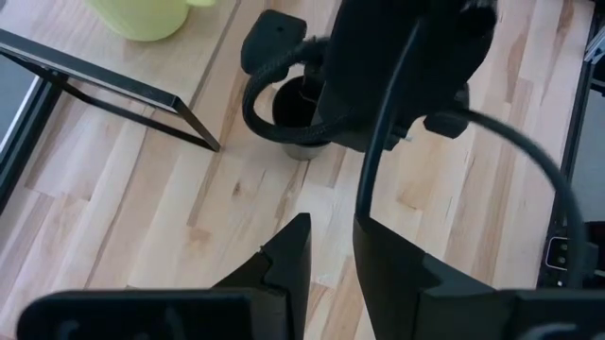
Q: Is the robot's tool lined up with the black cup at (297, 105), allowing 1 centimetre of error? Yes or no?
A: no
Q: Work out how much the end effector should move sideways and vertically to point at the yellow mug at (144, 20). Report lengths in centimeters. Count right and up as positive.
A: (-14.5, 8.9)
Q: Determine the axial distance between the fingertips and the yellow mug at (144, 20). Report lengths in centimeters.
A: 18.5
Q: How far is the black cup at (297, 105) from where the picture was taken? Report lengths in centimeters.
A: 34.5
